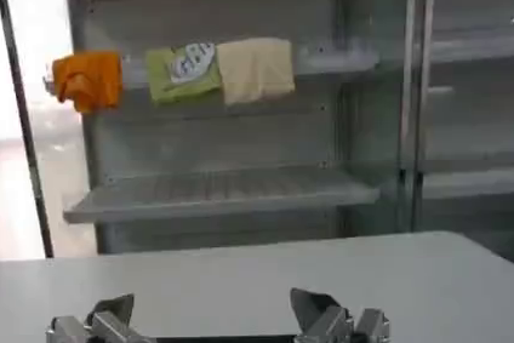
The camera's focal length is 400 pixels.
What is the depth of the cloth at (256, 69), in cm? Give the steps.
Actual size ~ 18.4 cm
Opposite edges: (221, 74), (291, 65)
Apparent size = sqrt((291 - 221)**2 + (74 - 65)**2) = 71 px
Depth = focal length * actual size / apparent size = 400 * 18.4 / 71 = 103.7 cm
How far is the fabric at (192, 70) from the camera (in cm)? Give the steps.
Actual size ~ 18.5 cm
Opposite edges: (148, 78), (217, 67)
Apparent size = sqrt((217 - 148)**2 + (78 - 67)**2) = 70 px
Depth = focal length * actual size / apparent size = 400 * 18.5 / 70 = 105.7 cm
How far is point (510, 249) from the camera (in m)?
1.418
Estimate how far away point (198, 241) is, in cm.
154.1
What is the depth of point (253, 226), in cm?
151.8
